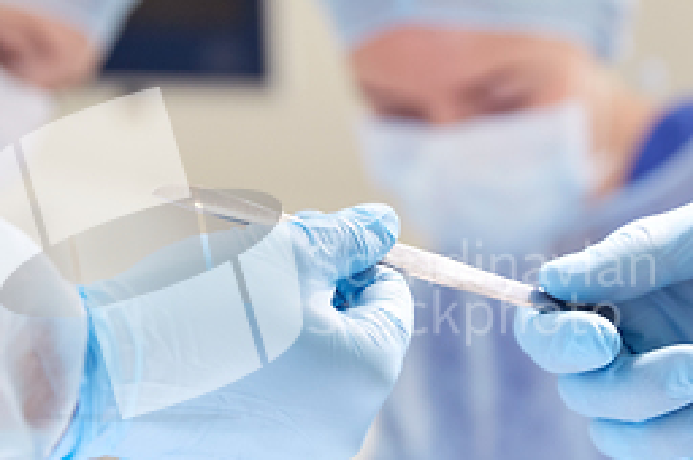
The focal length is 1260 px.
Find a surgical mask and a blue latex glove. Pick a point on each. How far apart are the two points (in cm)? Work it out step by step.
Surgical mask: at (488, 177), depth: about 76.7 cm
Blue latex glove: at (288, 388), depth: about 39.5 cm
Difference in the image plane: about 14.6 cm
Depth difference = 76.7 - 39.5 = 37.2 cm
Total distance = sqrt(difference in the image plane^2 + depth difference^2) = sqrt(14.6^2 + 37.2^2) = 40.0 cm
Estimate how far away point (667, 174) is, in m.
0.740
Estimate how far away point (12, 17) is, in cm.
80.6
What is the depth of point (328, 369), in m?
0.396
